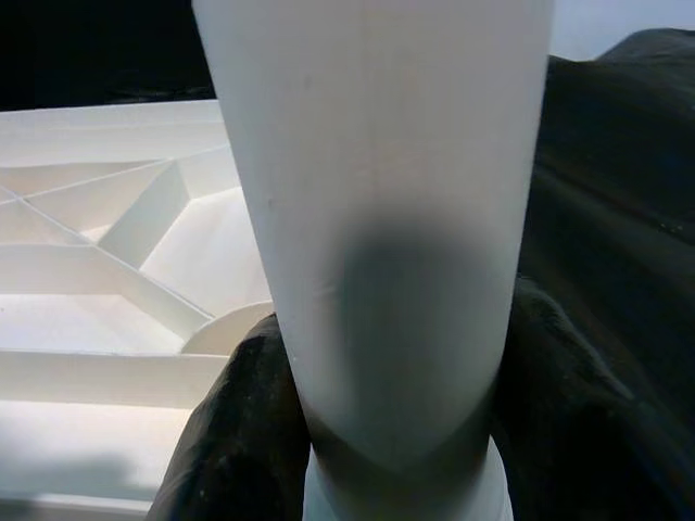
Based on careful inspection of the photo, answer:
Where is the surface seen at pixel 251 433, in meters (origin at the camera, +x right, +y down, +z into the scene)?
(-0.013, 0.024, 0.059)

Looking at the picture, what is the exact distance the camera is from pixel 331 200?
0.168ft

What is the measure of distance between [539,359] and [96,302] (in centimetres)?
24.1

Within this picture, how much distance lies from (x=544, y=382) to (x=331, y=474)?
3.7 cm

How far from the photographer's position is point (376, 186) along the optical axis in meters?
0.05

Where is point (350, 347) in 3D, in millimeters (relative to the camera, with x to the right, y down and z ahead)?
(0, 12, 56)

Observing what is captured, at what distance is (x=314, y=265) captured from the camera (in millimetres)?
55

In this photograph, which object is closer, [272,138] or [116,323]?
[272,138]

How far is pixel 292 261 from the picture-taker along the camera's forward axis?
0.183ft

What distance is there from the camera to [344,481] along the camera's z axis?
7.1 cm

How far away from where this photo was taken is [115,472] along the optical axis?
0.17m

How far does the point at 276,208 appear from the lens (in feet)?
0.18

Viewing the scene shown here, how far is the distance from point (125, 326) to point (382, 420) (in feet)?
0.67

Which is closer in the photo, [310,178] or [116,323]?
[310,178]

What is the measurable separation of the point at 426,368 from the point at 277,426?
23mm

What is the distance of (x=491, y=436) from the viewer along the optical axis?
7.4 cm

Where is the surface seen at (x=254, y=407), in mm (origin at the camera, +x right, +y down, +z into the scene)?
(-13, 21, 62)

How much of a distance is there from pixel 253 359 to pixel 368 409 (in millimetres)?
20

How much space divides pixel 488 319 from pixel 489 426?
0.080 ft

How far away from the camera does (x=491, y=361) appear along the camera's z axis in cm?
6.3

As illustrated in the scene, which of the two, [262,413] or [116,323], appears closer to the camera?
[262,413]
